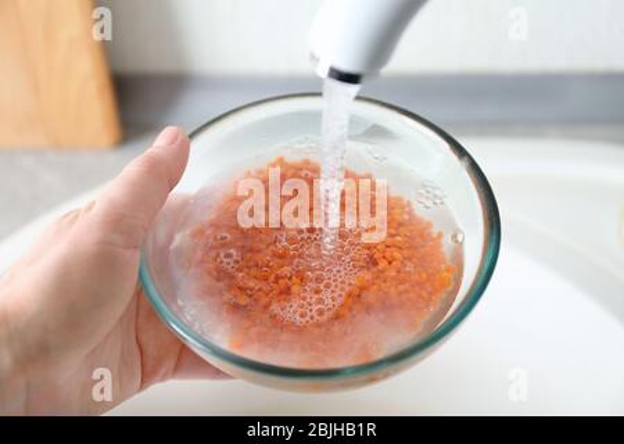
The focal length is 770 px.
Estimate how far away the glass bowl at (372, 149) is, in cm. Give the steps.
Opposite edges: (144, 248), (500, 248)
True size: about 26.4 cm
Apparent size = 500 - 144 = 356 px
Depth = focal length * true size / apparent size = 770 * 26.4 / 356 = 57.1 cm
